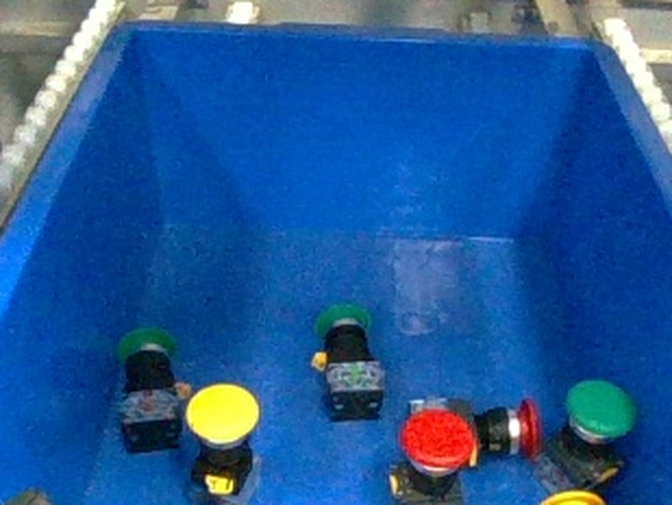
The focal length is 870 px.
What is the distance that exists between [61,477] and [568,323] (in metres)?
0.35

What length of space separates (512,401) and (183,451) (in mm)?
215

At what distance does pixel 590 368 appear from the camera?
21.73 inches

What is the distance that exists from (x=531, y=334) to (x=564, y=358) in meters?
0.04

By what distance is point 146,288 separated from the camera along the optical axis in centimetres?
64.9

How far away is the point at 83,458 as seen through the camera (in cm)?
48.7

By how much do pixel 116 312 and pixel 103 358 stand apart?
0.04 meters

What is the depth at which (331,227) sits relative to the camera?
2.369ft

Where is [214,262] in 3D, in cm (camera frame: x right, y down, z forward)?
(-9.7, 0.9, 69.6)

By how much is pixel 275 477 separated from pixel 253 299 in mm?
177

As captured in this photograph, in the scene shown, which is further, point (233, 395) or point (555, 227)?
point (555, 227)

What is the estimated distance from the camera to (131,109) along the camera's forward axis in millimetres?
618

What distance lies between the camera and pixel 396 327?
24.85 inches

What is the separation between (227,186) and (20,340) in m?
0.33

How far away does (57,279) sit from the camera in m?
0.45

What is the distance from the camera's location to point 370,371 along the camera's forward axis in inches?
22.02

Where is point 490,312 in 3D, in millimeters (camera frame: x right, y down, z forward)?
(115, 45, 651)

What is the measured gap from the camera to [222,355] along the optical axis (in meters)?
0.60

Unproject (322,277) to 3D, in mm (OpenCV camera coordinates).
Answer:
(-10, 20, 683)
